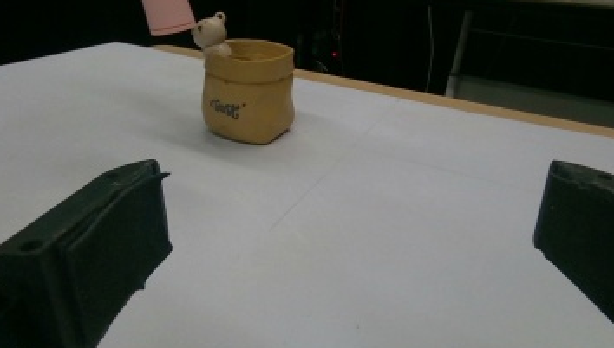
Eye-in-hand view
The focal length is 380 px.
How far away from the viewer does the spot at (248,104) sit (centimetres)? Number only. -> 31.6
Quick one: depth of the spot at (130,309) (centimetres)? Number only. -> 18.7
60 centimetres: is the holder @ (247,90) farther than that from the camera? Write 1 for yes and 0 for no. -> 0
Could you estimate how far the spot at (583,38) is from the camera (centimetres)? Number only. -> 134.0
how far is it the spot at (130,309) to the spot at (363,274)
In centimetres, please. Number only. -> 11.9
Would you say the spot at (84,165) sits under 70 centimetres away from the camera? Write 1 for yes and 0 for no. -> 1
